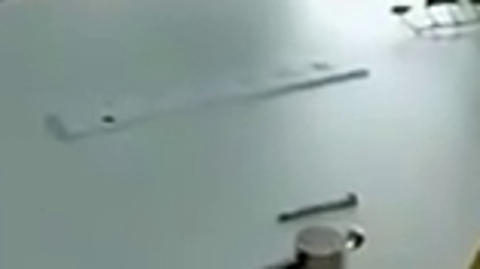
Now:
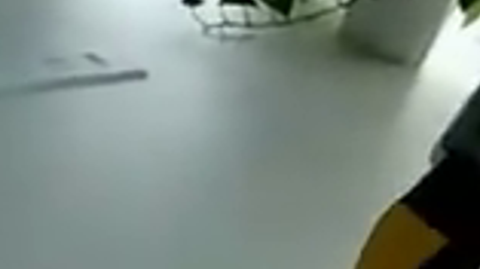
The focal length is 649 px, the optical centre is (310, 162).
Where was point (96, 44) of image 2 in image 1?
[319, 55]
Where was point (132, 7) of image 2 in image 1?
[348, 23]
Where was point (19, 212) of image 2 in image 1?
[262, 180]
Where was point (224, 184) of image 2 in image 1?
[444, 146]
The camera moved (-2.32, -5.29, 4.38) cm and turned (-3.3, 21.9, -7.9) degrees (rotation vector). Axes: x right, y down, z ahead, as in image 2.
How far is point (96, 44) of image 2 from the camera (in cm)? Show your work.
In image 1: (319, 55)
Lens distortion: too large to triangulate
Depth ≈ 57.0 cm
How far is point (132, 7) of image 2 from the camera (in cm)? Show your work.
In image 1: (348, 23)
Lens distortion: too large to triangulate
Depth ≈ 69.6 cm
